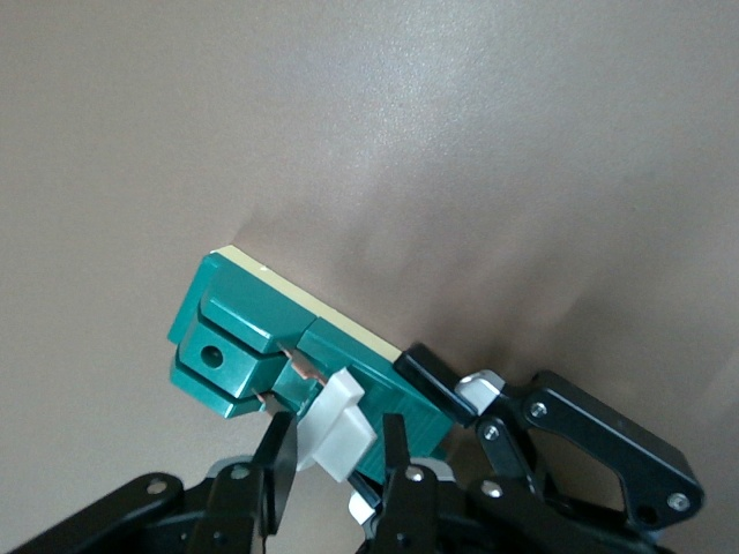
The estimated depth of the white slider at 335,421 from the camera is 15.4 cm.
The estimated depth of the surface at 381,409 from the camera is 17.2 cm.
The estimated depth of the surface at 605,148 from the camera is 16.4 cm.
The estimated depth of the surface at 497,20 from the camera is 16.2 cm.
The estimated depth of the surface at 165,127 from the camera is 19.4 cm.
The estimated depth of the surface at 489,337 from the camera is 18.7 cm.
